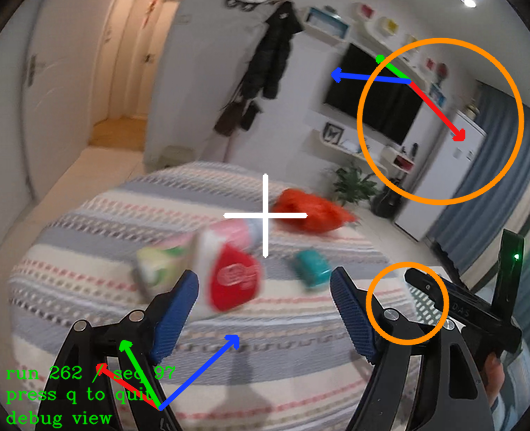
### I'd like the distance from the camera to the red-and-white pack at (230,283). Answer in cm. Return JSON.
{"answer_cm": 18.5}

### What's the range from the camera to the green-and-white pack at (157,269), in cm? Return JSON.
{"answer_cm": 16.6}

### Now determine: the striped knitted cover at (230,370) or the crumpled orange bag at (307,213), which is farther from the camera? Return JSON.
{"answer": "crumpled orange bag"}

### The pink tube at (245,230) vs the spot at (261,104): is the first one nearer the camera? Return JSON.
{"answer": true}

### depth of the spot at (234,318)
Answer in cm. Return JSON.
{"answer_cm": 21.1}

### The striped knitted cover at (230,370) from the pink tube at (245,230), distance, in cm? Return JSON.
{"answer_cm": 15.8}

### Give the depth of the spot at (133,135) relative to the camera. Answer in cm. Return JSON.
{"answer_cm": 202.9}

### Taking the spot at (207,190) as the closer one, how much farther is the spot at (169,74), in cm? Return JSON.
{"answer_cm": 89.1}

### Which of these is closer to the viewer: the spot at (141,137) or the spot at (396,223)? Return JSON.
{"answer": "spot at (141,137)"}

